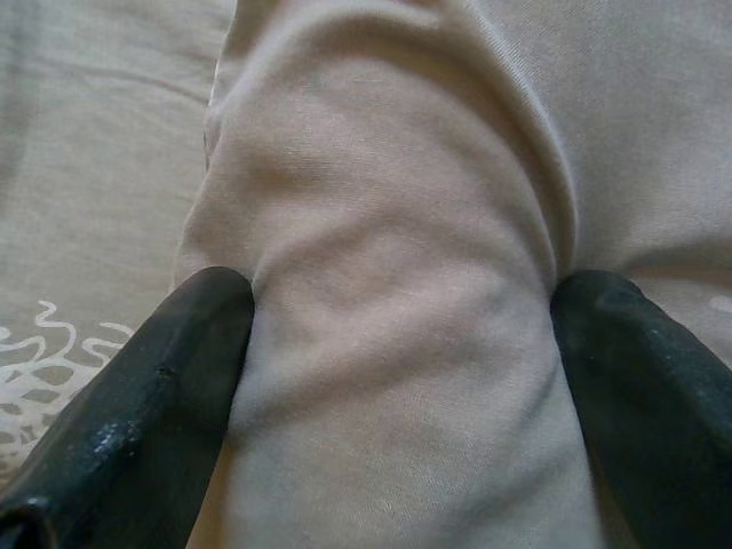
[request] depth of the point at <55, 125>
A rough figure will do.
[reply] Around 14 cm.
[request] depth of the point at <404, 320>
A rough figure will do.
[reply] Around 8 cm.
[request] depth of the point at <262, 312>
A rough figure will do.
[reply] Around 9 cm.
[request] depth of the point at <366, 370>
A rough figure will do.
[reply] Around 8 cm.
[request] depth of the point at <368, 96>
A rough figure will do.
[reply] Around 9 cm.
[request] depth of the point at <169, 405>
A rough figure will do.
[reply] Around 6 cm.
